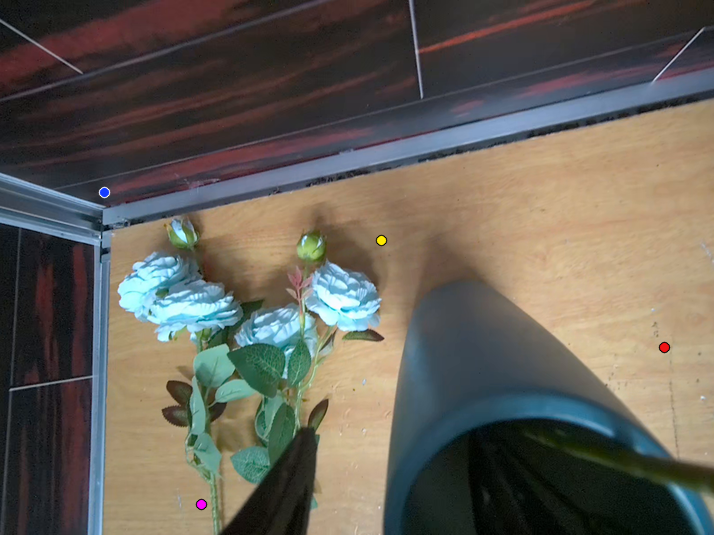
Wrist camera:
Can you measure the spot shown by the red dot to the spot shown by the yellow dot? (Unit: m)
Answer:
0.255
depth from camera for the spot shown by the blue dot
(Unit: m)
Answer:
0.367
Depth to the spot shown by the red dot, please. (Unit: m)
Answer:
0.223
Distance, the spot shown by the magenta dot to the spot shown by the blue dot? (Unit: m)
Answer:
0.332
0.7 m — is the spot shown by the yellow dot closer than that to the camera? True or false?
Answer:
true
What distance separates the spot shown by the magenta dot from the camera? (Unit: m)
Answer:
0.316
